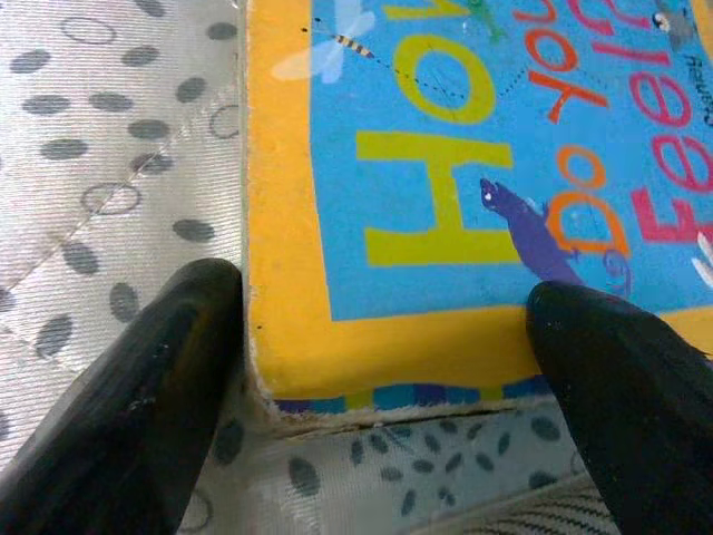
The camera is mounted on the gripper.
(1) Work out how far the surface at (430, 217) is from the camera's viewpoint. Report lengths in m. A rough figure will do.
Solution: 0.10
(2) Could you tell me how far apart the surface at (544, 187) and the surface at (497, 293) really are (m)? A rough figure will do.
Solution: 0.03
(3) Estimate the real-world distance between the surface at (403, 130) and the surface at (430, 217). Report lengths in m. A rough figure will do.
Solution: 0.02
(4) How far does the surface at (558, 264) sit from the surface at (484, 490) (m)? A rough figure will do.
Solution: 0.06
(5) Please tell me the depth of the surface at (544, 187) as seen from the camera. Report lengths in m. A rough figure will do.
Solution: 0.11
